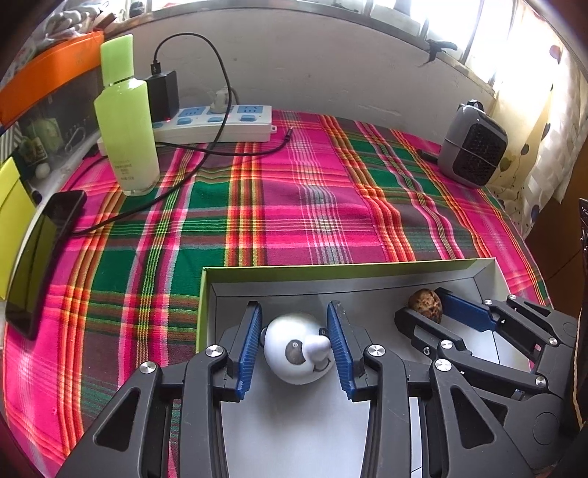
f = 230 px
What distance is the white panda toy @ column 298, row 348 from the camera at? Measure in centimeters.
It's about 8.8 centimeters away.
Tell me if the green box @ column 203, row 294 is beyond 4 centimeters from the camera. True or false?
True
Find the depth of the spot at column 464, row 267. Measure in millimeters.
Maybe 151 millimeters.
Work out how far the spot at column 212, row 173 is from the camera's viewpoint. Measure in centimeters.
Close to 20.6 centimeters.
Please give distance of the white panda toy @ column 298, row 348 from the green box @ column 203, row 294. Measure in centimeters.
Approximately 5.2 centimeters.
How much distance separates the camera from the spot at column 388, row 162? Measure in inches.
I'd estimate 10.9 inches.
